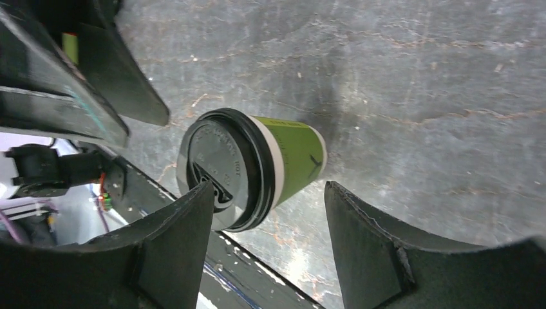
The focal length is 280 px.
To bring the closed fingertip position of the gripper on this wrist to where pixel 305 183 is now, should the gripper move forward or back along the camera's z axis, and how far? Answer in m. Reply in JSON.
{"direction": "forward", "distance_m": 0.083}

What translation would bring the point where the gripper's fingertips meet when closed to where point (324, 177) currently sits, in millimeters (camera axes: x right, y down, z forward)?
(54, 6, 130)

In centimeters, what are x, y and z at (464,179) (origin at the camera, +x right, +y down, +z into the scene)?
(14.7, 1.9, 21.0)

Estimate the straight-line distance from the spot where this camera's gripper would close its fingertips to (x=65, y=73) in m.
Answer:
0.127

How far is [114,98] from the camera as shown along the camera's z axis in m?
0.213

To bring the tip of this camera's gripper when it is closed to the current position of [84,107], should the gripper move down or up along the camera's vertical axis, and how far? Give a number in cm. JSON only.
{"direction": "up", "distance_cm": 4.4}

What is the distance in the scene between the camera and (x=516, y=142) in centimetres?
18.9

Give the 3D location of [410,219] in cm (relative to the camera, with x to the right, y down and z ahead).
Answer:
(11.9, 5.4, 23.6)

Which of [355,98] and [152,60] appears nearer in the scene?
[355,98]

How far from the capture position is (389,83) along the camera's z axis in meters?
0.232

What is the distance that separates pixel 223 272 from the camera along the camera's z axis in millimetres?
389

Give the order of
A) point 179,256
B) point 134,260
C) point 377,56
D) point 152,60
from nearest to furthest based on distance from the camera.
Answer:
point 134,260, point 179,256, point 377,56, point 152,60

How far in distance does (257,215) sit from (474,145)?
6.58 inches

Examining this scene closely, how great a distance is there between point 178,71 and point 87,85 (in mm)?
250

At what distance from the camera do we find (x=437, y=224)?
22.5cm

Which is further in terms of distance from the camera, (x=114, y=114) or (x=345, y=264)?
(x=114, y=114)

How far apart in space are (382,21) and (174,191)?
36.0cm

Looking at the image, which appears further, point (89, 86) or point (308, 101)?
point (308, 101)

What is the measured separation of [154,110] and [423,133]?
0.701 feet

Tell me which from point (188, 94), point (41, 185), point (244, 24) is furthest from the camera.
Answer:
point (41, 185)

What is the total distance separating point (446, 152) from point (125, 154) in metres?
0.503

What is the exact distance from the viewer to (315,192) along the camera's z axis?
0.942 feet

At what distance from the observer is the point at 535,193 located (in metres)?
0.187

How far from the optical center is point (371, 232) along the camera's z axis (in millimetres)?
80

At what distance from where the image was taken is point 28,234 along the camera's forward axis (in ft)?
2.484

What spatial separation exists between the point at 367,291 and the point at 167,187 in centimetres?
41.1

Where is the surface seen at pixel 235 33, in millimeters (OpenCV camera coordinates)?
(-42, -141, 322)
